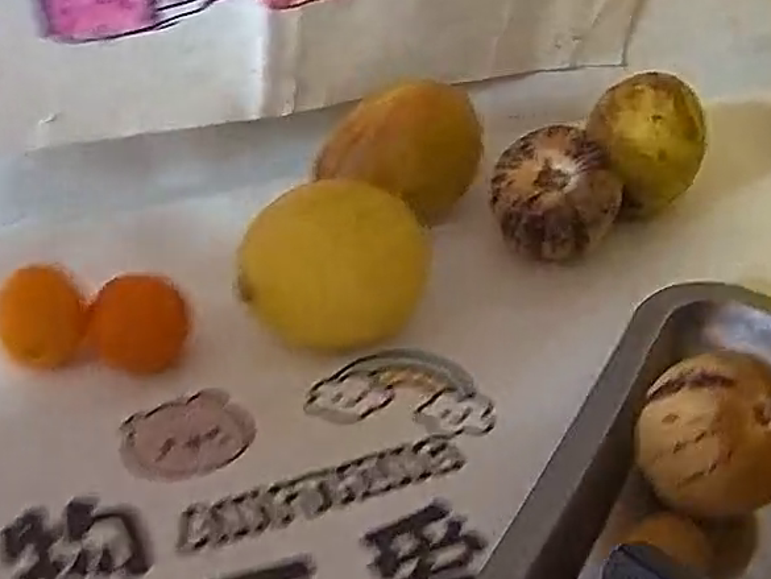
- Hit the small orange fruit located at (x=136, y=317) sideways toward the farthest side edge of the frame. Which way is that, right or left?
A) right
B) left
- A
- Pulling the small orange fruit located at (x=136, y=317) to centre it in the picture: is the trailing edge its left or right side?
A) right
B) left
- B
